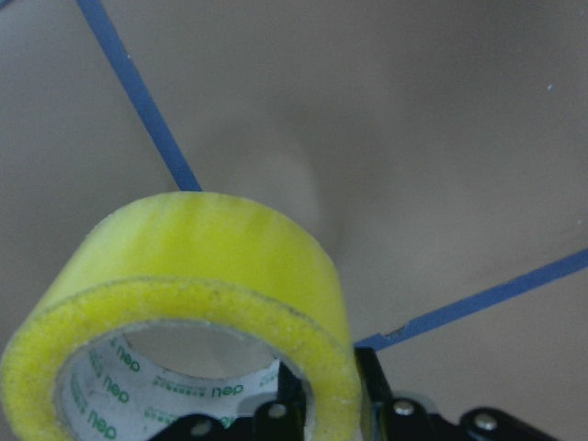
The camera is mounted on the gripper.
- which farther the surface at [326, 35] or the surface at [107, 327]: the surface at [326, 35]
- the surface at [330, 69] depth (from camera): 197 millimetres
- the surface at [495, 284] depth: 220 millimetres
- the surface at [168, 302] camera distance: 105 millimetres
- farther item, the surface at [336, 371] vs the surface at [409, 156]: the surface at [409, 156]
- 3D distance between the surface at [330, 69] and the surface at [495, 284]: 137 millimetres
